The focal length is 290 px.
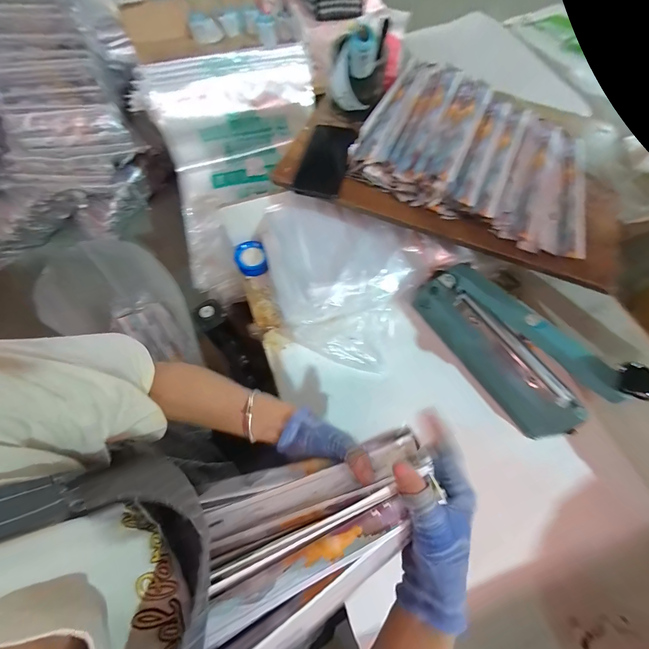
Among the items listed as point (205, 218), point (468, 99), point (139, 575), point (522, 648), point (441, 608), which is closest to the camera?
point (139, 575)

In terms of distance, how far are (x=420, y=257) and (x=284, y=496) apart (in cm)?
43.1

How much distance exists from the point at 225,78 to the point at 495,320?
2.912 feet

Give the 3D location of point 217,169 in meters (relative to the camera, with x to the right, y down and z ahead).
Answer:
(-0.316, -0.460, 0.859)

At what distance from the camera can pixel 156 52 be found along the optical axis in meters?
1.031

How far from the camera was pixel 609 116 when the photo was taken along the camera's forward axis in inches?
47.53

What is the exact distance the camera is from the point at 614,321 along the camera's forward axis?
0.436 metres

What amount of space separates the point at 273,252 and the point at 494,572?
620mm

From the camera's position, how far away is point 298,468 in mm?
304

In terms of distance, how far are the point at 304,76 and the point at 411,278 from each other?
0.782 meters

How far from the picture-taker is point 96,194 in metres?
1.044

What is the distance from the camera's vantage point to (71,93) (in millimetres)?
850

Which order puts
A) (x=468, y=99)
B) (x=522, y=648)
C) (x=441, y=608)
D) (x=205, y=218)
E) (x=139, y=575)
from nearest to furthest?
(x=139, y=575) < (x=441, y=608) < (x=522, y=648) < (x=468, y=99) < (x=205, y=218)

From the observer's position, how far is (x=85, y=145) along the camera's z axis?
2.968 ft

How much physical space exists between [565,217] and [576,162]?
0.472 ft

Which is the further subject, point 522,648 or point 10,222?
point 10,222

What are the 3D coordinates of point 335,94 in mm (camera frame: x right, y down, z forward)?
(17, -375, 473)

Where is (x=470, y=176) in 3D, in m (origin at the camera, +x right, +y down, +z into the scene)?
(0.229, -0.232, 0.453)

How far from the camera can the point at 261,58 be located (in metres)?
0.800

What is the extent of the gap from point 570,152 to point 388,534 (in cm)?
68.5

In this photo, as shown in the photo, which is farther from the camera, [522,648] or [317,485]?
[522,648]

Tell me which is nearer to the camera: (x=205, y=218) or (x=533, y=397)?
(x=533, y=397)

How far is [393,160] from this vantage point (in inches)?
17.71
